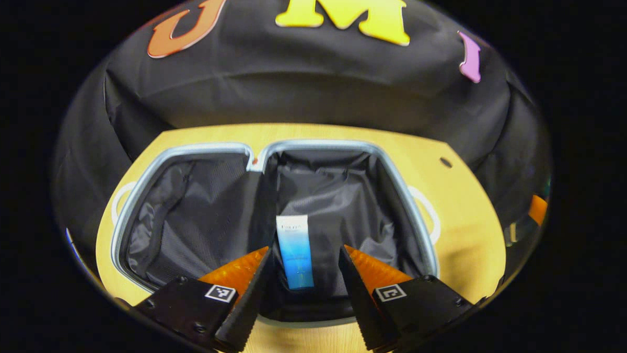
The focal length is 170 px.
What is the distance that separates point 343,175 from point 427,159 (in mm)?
315

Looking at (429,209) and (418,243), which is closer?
(418,243)

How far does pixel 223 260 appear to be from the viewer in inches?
5.28

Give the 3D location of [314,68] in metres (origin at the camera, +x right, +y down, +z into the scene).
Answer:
(0.004, -0.284, 0.313)

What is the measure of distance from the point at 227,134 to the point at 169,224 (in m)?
0.310

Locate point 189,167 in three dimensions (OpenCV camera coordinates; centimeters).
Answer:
(-22.0, -2.1, 23.8)

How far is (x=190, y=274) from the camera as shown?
0.396 feet

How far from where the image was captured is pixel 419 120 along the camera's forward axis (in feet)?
1.453

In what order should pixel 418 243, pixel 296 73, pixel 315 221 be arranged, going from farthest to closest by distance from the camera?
pixel 296 73, pixel 315 221, pixel 418 243

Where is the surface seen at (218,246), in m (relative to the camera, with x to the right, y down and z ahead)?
(-0.107, 0.089, 0.151)

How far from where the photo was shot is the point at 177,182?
213mm

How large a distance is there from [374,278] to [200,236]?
7.72 inches

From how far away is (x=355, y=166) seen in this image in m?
0.318

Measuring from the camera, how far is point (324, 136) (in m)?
0.423

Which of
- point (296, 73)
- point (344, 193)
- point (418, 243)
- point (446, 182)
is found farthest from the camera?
point (446, 182)

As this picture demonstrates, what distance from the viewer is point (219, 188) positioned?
0.218 meters

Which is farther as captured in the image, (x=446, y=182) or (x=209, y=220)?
(x=446, y=182)

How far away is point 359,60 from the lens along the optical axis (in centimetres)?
29.5

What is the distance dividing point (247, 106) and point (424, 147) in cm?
55.5

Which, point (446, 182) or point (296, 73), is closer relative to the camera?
point (296, 73)

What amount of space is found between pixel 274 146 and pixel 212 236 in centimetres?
18.1

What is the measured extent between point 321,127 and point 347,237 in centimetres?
33.7

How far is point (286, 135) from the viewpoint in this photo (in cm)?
40.8
